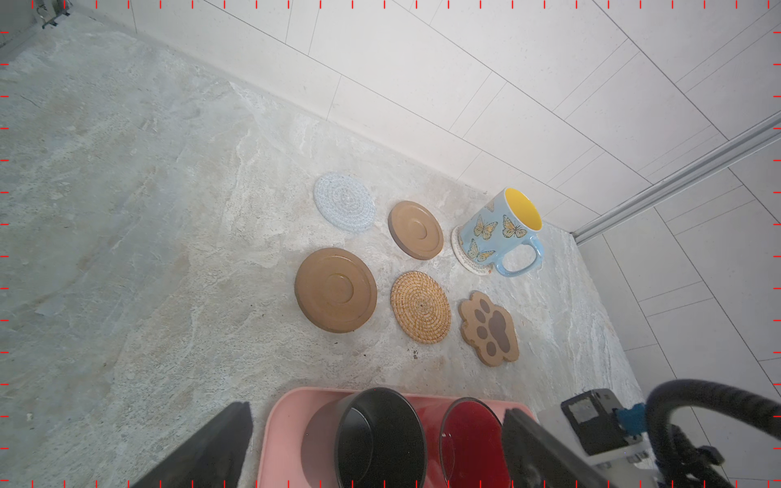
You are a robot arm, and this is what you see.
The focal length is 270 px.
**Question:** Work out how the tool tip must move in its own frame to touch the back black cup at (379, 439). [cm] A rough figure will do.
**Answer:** You'd move 0 cm to the right, 20 cm down and 12 cm forward.

